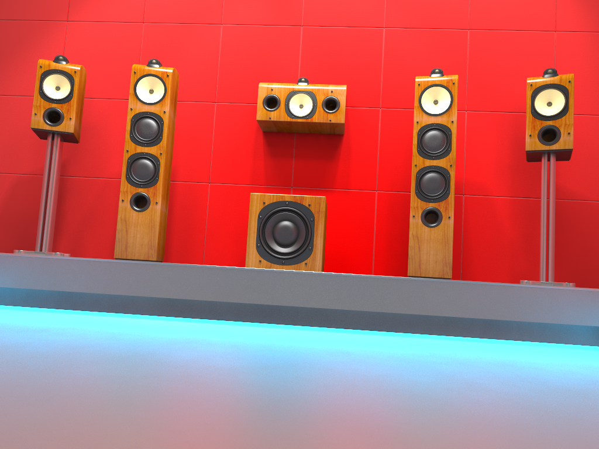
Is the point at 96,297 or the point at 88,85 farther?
the point at 88,85

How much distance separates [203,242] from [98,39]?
1465 millimetres

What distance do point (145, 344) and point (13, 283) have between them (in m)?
1.12

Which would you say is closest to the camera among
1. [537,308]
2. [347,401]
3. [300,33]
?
[347,401]

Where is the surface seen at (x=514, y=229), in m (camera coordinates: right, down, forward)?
(1.23, 0.03, 2.96)

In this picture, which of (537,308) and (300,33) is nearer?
(537,308)

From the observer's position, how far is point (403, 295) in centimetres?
219

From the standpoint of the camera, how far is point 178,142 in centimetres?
316

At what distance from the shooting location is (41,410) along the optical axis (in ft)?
2.68

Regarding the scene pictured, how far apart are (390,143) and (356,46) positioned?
633 millimetres

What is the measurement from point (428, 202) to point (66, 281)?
1.80 meters

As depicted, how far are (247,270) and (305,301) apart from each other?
0.29 metres

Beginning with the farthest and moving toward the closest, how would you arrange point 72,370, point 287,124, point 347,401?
point 287,124 > point 72,370 > point 347,401

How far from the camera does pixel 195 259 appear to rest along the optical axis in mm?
3081

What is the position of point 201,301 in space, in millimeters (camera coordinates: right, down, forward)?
(-464, 367, 2459)

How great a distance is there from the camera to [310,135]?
3.10 meters

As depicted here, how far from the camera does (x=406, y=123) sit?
307 cm

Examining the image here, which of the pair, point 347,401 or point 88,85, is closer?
point 347,401

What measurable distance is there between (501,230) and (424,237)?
0.74 meters

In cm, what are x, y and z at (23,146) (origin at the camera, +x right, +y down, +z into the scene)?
(-173, -49, 324)

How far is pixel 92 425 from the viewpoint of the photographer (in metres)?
0.76

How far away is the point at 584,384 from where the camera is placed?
1.33m

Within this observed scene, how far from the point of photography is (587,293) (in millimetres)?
2136
